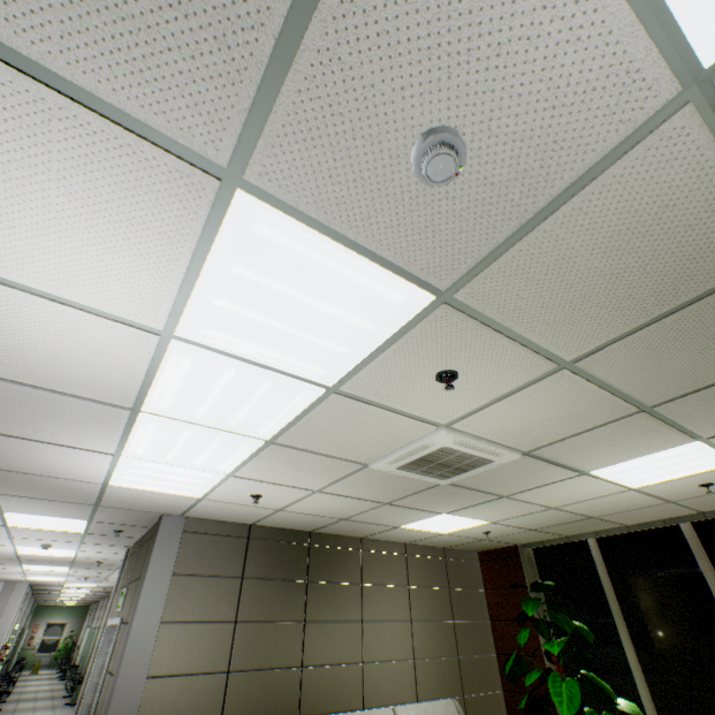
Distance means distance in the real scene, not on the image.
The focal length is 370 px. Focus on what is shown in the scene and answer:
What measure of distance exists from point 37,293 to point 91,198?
0.70 m

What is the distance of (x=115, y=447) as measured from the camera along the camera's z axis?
3103mm

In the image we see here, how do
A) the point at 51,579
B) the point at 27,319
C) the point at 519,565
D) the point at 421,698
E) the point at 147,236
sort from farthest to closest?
1. the point at 51,579
2. the point at 519,565
3. the point at 421,698
4. the point at 27,319
5. the point at 147,236

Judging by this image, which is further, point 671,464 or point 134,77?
point 671,464

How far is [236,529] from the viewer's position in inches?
211

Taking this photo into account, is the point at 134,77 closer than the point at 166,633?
Yes

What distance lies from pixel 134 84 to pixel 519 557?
27.6ft

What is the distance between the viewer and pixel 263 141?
115 centimetres

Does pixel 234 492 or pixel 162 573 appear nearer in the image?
pixel 234 492

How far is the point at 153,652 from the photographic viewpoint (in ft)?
13.9

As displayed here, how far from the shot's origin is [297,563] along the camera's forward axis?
5605mm

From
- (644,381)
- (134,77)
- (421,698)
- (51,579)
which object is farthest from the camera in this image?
(51,579)

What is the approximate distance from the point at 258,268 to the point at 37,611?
34.7 metres

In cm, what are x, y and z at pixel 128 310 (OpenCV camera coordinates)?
(-110, -23, 176)

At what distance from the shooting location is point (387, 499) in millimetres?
4464

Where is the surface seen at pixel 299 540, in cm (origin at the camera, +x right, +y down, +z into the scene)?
(-91, 288, 580)

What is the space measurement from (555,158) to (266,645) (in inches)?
239

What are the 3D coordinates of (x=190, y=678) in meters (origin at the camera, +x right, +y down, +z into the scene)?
(-1.94, 3.74, 4.29)

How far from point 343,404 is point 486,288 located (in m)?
1.28

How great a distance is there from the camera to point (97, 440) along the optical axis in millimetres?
2986

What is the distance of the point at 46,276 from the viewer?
159 centimetres

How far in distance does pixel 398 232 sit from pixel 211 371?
1403 millimetres

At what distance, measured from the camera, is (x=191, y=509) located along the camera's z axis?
4777 millimetres
